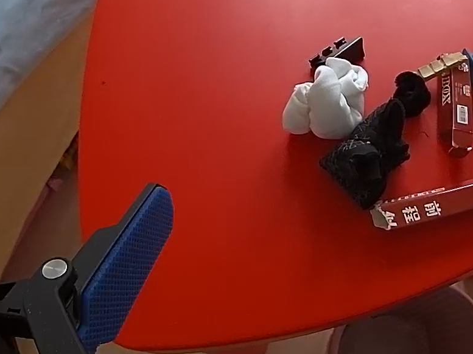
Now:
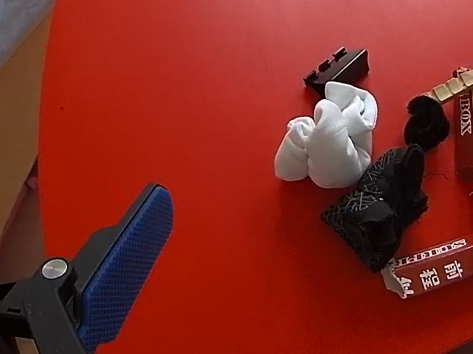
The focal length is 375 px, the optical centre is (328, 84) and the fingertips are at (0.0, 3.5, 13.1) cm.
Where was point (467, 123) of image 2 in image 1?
[447, 96]
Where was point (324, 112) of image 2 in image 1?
[322, 73]
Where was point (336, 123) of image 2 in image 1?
[332, 80]
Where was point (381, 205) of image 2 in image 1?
[368, 146]
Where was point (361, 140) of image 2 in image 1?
[354, 101]
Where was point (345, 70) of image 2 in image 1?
[343, 51]
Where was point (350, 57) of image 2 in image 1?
[348, 43]
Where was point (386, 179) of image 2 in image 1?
[373, 128]
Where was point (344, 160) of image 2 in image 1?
[338, 111]
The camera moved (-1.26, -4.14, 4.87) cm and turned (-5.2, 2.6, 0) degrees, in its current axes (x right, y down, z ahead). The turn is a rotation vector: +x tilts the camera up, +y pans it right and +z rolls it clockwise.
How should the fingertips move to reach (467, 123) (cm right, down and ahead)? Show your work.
Match in image 1: (447, 96)
Lens distortion: small
Without the rotation = (447, 96) rotated by (5.2, -2.6, 0) degrees = (429, 62)
Shift in y = 62 - 123 = -61 px
Pixels from centre = 62 - 84 = -22 px
Depth = (focal length * move down - pixels from centre * move ahead) / shift = (375 * (-4.14) - (-22) * 4.87) / (-61) = (-1552.5 - (-107.14)) / (-61) = -1445.36 / (-61) = 23.7 cm
Right of the camera ~ 9.3 cm
Down from the camera ~ 2.6 cm
From the fingertips = (right, down, depth) - fingertips = (9.3, 2.6, 23.7) - (0.0, 3.5, 13.1) = (9.3, -0.9, 10.6) cm
If I closed now, would that point be between the fingertips? no
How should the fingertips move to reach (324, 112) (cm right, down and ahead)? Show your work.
Match in image 1: (322, 73)
Lens distortion: small
Without the rotation = (322, 73) rotated by (5.2, -2.6, 0) degrees = (305, 39)
Shift in y = 39 - 112 = -73 px
Pixels from centre = 39 - 84 = -45 px
Depth = (focal length * move down - pixels from centre * move ahead) / shift = (375 * (-4.14) - (-45) * 4.87) / (-73) = (-1552.5 - (-219.15)) / (-73) = -1333.35 / (-73) = 18.3 cm
Right of the camera = (x - centre x) * depth / focal length = (324 - 328) * 18.3 / 375 = -0.2 cm
Down from the camera = (y - centre y) * depth / focal length = (112 - 84) * 18.3 / 375 = 1.4 cm
From the fingertips = (right, down, depth) - fingertips = (-0.2, 1.4, 18.3) - (0.0, 3.5, 13.1) = (-0.2, -2.1, 5.2) cm
If I closed now, would that point be between the fingertips? no
